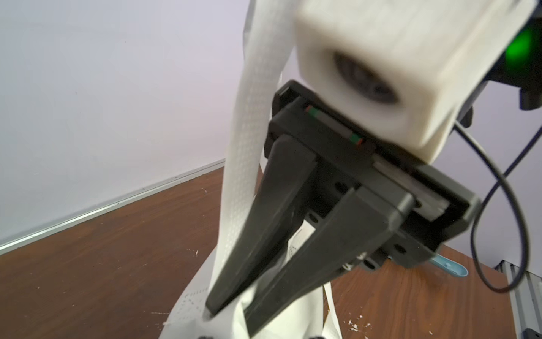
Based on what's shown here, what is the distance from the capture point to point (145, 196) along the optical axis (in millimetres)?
549

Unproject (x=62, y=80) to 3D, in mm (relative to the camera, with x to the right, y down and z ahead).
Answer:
(-324, -127, 396)

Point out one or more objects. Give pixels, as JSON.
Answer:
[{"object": "white loop handle", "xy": [250, 106]}]

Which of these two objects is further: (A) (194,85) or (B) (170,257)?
(A) (194,85)

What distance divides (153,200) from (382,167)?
53.5 cm

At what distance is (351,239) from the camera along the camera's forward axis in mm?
97

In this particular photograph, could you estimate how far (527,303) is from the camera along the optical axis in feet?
1.623

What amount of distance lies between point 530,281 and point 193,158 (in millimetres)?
816

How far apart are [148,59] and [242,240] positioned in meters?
0.499

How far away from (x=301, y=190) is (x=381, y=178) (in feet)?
0.107

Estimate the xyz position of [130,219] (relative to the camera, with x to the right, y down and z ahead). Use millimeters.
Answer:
(-277, 93, 483)

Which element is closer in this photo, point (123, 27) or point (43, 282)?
point (43, 282)

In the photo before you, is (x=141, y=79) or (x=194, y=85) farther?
(x=194, y=85)

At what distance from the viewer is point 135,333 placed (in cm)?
30.9

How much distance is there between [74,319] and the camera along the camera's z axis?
30.9 cm

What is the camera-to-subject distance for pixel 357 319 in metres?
0.395

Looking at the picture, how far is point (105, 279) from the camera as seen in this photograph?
36.5 centimetres

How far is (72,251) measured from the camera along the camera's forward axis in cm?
39.5
